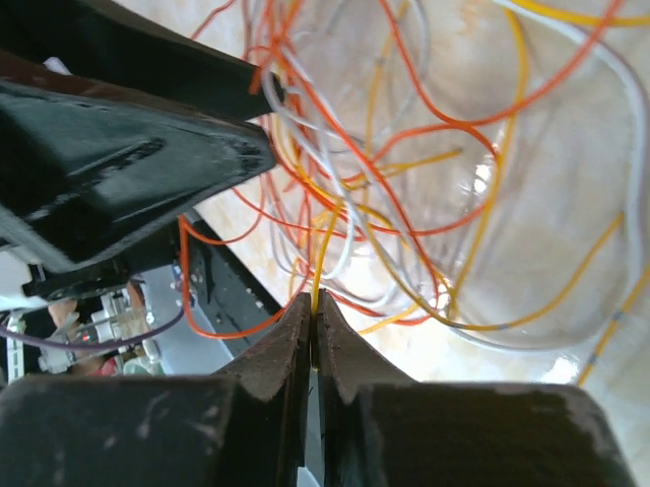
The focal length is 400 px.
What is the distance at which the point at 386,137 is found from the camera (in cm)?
16.8

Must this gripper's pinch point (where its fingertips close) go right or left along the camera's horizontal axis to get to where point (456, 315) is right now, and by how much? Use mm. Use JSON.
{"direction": "right", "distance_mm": 58}

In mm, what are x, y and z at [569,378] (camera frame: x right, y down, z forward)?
(82, 44, 132)

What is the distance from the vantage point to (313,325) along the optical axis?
111 millimetres

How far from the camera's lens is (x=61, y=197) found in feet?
0.408

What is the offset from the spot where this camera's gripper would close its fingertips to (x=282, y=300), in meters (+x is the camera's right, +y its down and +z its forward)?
(-0.028, 0.021, 0.152)

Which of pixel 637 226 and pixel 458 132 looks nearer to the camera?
pixel 637 226

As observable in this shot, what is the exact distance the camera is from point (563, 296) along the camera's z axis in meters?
0.126

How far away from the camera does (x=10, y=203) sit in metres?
0.116

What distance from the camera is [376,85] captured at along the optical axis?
0.164m

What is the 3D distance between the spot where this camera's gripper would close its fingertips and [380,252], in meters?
0.049

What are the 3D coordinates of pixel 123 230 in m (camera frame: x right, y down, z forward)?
(-0.069, -0.006, 0.136)

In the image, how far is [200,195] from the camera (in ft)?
0.437

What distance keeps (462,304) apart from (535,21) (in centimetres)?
10.0

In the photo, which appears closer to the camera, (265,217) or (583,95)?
(583,95)

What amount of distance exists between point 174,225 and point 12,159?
341mm

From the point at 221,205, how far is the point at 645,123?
302 mm

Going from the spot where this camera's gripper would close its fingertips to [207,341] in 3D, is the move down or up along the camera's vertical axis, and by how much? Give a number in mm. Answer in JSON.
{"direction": "down", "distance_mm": 100}

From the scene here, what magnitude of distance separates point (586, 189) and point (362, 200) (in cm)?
9.8

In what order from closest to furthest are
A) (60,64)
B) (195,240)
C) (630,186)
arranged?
(630,186)
(60,64)
(195,240)

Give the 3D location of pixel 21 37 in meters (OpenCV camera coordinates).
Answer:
(-0.107, -0.074, 0.139)

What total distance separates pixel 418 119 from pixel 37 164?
0.425 feet

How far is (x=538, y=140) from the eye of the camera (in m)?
0.118

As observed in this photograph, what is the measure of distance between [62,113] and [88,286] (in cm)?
33.7

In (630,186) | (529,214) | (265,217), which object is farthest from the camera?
(265,217)

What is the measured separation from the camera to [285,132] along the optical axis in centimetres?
22.8

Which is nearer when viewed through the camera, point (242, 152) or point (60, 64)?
point (242, 152)
